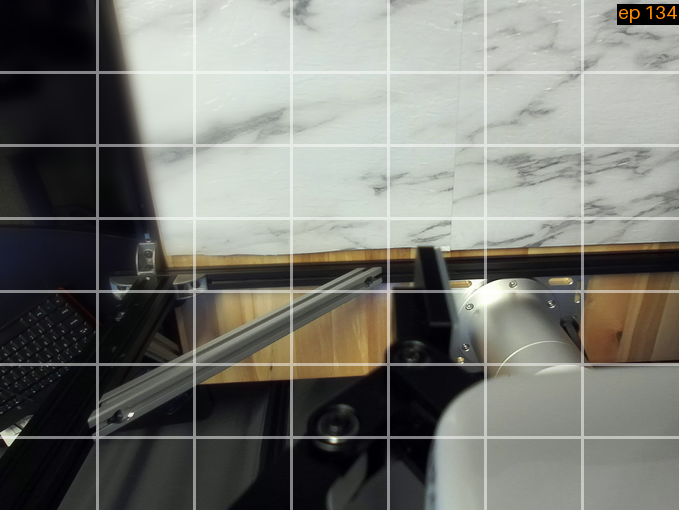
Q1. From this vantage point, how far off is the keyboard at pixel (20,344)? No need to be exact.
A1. Roughly 79 cm

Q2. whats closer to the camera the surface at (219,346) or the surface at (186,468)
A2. The surface at (219,346)

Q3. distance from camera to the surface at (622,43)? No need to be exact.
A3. Roughly 46 cm

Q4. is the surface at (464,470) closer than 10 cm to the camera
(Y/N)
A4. Y

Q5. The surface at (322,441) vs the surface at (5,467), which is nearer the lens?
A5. The surface at (322,441)

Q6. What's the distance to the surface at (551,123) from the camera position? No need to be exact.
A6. Roughly 49 cm

